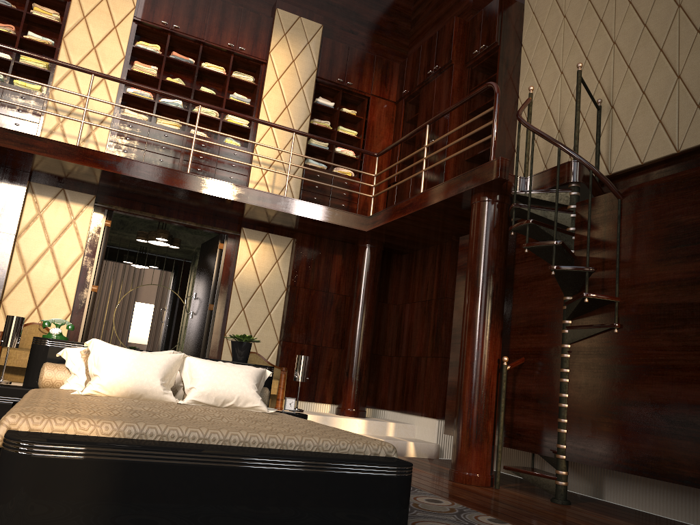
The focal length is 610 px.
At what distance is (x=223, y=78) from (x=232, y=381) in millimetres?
4620

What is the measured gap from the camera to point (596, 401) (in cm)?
386

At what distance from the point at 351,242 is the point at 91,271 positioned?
2763 millimetres

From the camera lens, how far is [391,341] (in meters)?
7.08

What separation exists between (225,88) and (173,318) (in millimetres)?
3102

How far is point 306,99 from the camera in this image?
7158 millimetres

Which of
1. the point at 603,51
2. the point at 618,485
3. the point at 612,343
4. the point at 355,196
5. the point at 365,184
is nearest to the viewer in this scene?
the point at 612,343

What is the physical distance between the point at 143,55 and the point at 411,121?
3.20 metres

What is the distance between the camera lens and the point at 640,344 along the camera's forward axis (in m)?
3.65

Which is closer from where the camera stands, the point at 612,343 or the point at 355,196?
the point at 612,343

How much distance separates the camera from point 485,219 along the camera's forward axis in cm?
474

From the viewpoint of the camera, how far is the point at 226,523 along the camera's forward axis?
1928 mm

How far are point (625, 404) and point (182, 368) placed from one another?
8.67 feet

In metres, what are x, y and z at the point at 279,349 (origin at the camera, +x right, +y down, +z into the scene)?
(-0.76, 0.94, 6.55)

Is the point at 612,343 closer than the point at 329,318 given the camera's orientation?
Yes

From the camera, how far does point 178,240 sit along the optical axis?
23.6ft

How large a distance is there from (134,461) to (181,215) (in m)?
4.91

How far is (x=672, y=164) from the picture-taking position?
4460 mm

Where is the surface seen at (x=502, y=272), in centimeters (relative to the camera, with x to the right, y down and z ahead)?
(117, 8, 467)

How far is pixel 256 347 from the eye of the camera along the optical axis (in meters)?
6.50

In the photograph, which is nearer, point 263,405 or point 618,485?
point 263,405

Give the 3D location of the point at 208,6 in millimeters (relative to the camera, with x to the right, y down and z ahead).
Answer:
(-1598, -2897, 6861)

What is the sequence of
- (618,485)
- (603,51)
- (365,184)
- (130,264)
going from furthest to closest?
(130,264) > (365,184) > (603,51) > (618,485)
